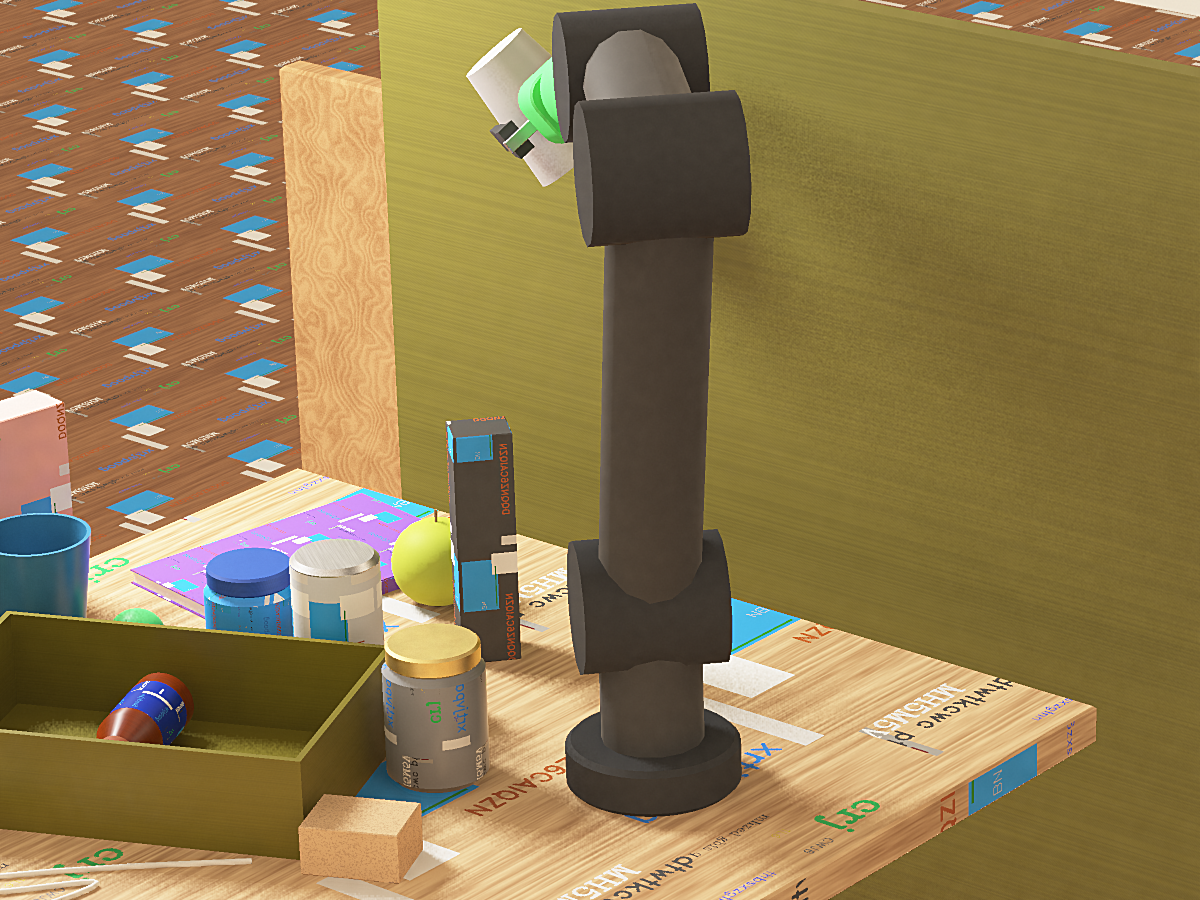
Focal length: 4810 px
[request] What's the z-distance of the box at <361, 838> from the camera? Answer in metres. Just the number.
[reply] 3.26
[request] What's the z-distance of the bottle at <150, 712> from the camera? Answer in metres. Just the number.
[reply] 3.43
[request] What's the z-distance of the jar at <435, 708> from the camera? Answer in metres. Just the number.
[reply] 3.37
[request] What's the z-distance of the point at <26, 684> from the camera? Answer in metres. Just the number.
[reply] 3.55
